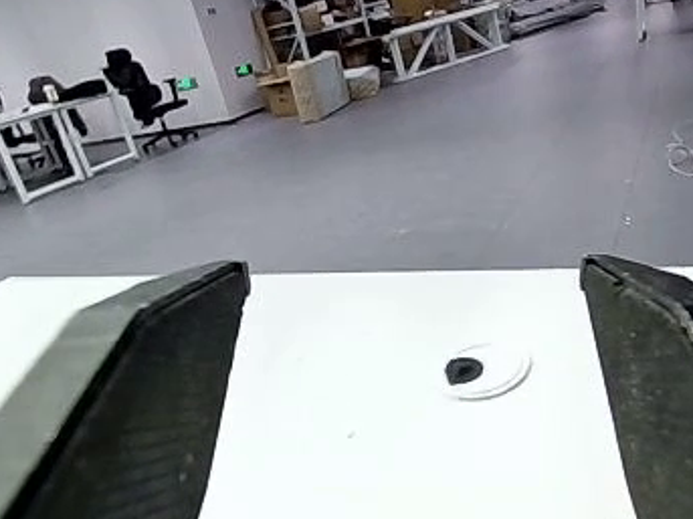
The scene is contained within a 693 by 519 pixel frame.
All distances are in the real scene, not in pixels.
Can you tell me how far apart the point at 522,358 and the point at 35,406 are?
33.3 centimetres

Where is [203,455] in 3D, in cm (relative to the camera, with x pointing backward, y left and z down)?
(-8.5, 1.9, 2.6)

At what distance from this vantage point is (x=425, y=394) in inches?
14.15

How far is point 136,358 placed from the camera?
0.069m

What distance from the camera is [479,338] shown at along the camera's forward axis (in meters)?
0.394

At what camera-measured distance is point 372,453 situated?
329 millimetres

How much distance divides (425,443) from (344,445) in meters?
0.046

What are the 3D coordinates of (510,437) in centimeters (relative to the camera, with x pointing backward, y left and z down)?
(-30.8, -8.4, 9.1)

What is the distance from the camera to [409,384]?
1.221ft

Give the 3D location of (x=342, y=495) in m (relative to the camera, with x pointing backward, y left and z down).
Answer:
(-0.309, 0.001, 0.117)

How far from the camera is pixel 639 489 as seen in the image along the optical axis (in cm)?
8.0

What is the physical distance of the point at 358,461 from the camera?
327mm

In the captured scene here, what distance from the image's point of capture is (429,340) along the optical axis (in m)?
0.409

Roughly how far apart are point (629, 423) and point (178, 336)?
0.200ft

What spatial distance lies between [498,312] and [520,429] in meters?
0.117

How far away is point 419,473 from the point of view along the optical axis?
306 mm
